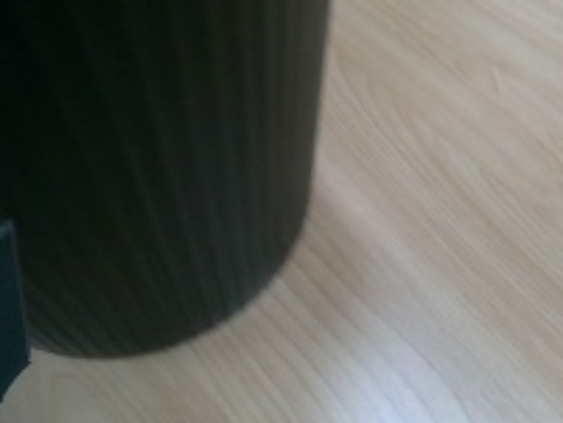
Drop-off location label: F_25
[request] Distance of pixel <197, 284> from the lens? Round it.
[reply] 24 cm.
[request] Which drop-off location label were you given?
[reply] The drop-off location label is F_25.
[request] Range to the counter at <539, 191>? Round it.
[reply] 32 cm.
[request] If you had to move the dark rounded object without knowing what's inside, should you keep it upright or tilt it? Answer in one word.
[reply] Upright
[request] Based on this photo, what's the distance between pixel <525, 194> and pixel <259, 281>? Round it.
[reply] 15 cm.
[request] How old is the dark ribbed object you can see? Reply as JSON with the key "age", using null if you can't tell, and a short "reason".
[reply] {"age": null, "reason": "The photo doesn't show how old it is."}
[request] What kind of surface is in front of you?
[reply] A light wood-grain surface.
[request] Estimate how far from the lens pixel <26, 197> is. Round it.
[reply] 16 cm.
